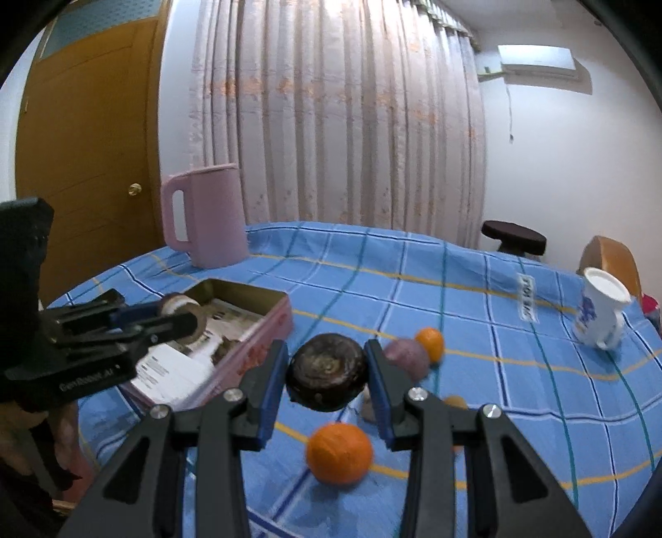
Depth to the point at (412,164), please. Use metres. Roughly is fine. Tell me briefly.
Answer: The estimated depth of the point at (412,164) from the camera is 1.50 metres.
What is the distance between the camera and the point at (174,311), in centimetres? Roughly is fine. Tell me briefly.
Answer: The point at (174,311) lies at roughly 16 centimetres from the camera.
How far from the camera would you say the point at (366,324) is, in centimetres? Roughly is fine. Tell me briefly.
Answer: The point at (366,324) sits 31 centimetres from the camera.
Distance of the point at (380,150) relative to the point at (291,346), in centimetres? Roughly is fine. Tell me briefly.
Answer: Taking depth into account, the point at (291,346) and the point at (380,150) are 139 centimetres apart.
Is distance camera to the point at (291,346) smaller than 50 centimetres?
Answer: Yes.
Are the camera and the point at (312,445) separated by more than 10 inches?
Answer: No.
